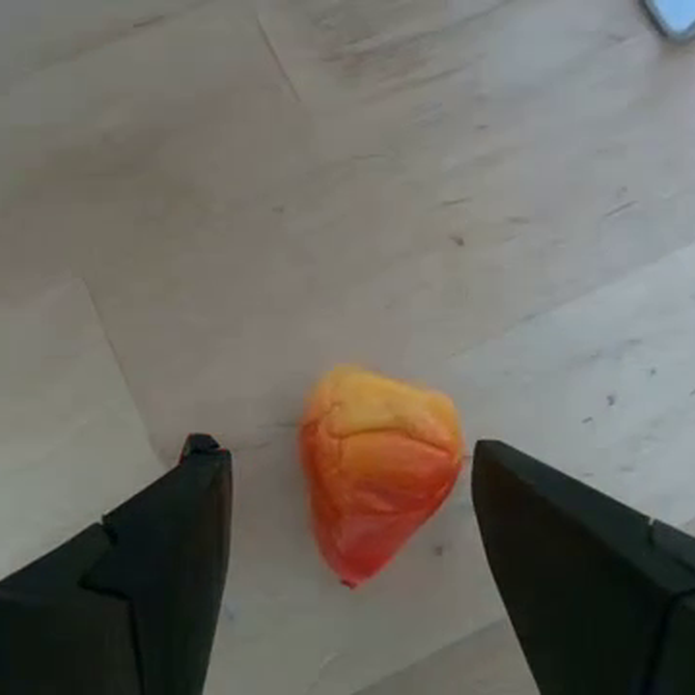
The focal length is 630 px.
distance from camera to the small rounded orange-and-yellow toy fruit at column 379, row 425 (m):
0.10
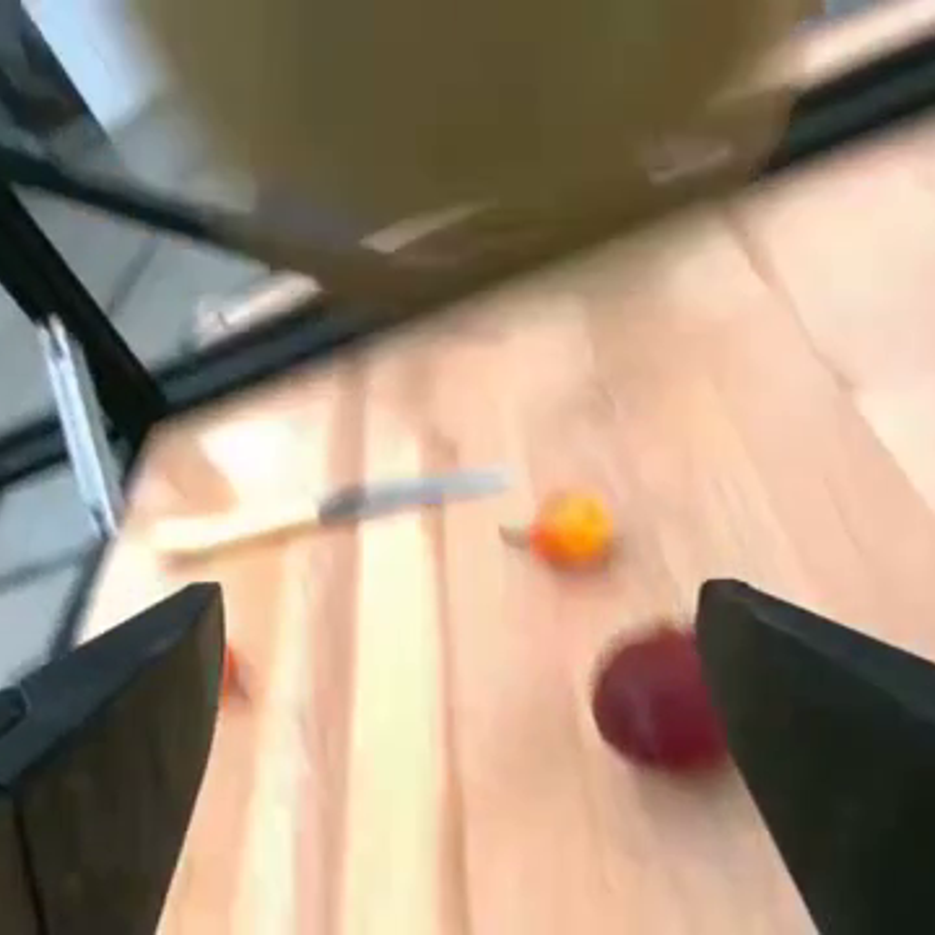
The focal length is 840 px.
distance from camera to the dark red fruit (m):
0.25
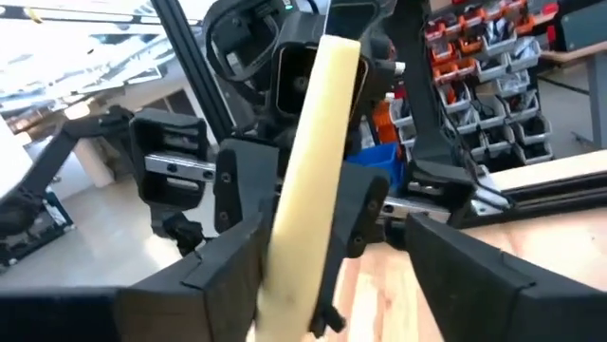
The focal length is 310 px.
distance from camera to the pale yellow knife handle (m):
0.09
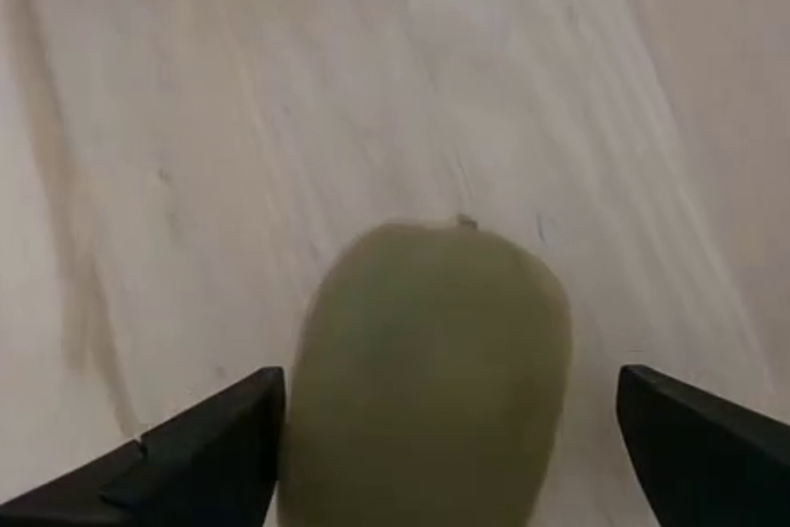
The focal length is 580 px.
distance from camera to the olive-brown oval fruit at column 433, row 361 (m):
0.09
